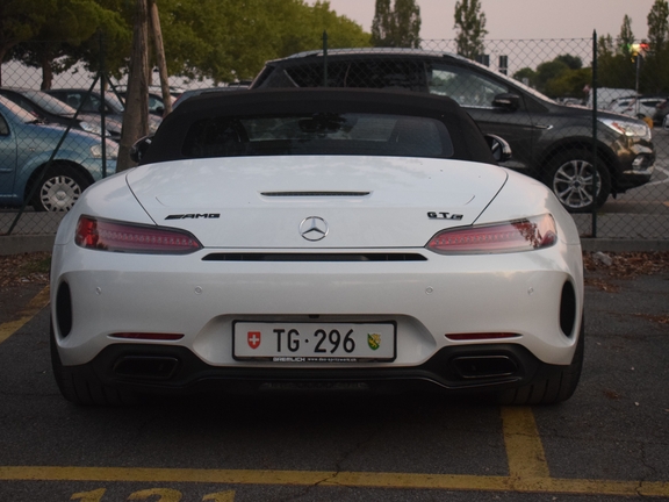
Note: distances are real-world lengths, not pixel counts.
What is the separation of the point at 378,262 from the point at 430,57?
7992 mm

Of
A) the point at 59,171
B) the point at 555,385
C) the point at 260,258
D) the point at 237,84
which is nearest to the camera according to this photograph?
the point at 260,258

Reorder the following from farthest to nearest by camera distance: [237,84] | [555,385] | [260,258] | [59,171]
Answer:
[237,84] > [59,171] > [555,385] > [260,258]

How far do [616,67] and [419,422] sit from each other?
3621 centimetres

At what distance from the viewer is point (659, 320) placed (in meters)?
6.28

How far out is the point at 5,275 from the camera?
803cm

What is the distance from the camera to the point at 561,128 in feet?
37.7

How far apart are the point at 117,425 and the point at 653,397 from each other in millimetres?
2204

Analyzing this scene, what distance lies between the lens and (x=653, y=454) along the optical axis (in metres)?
3.77

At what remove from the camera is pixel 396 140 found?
4.49 metres

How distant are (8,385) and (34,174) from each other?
22.2 feet

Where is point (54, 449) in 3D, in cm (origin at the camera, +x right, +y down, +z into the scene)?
(-100, 71, 386)

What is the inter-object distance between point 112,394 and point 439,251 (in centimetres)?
149

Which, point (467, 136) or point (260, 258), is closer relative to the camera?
point (260, 258)

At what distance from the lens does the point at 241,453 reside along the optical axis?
3.79 meters

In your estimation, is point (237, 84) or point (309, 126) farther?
point (237, 84)

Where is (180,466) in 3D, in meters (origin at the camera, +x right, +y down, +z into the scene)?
(-0.52, 0.73, 3.65)

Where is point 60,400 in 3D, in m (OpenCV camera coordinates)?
(-1.14, 0.62, 4.51)

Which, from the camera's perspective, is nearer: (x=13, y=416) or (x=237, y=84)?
(x=13, y=416)

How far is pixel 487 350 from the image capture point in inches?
143

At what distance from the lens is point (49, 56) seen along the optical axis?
38.1 meters

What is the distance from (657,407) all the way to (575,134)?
745 centimetres

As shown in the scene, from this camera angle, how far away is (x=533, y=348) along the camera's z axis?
146 inches
